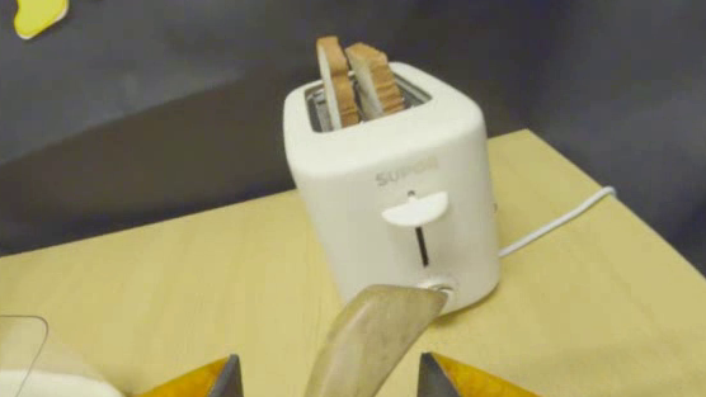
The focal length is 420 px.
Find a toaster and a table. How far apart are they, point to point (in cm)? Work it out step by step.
Toaster: pixel (396, 190), depth ≈ 23.9 cm
Table: pixel (631, 348), depth ≈ 20.6 cm
Gap in the image plane ≈ 20.3 cm
Depth gap = 23.9 - 20.6 = 3.3 cm
Total distance = √(gap in the image plane² + depth gap²) = √(20.3² + 3.3²) = 20.6 cm
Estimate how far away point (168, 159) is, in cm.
51.8
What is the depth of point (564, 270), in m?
0.288
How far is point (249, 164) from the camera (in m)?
0.516
